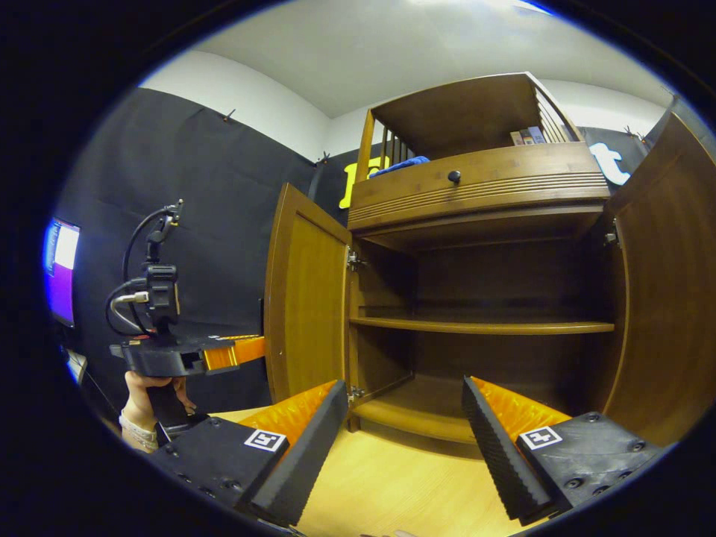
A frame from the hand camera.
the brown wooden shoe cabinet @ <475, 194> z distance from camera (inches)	14.9
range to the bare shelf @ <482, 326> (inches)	14.1
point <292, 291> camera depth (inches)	15.8
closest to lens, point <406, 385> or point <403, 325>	point <403, 325>
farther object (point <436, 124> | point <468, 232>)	point <436, 124>
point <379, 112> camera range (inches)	27.3
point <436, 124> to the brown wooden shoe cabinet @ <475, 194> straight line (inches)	22.2
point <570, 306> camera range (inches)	18.0
